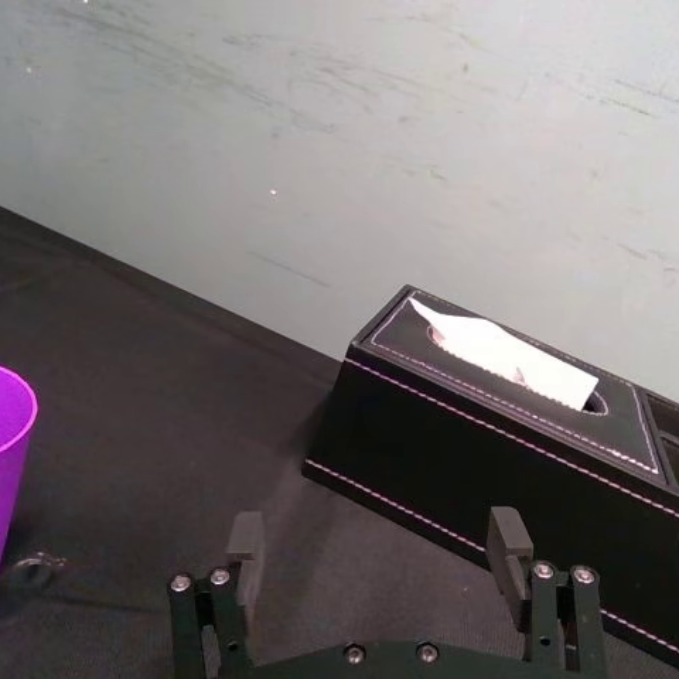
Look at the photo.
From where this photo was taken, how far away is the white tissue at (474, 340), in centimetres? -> 33.8 cm.
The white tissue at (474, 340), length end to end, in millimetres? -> 107 mm.
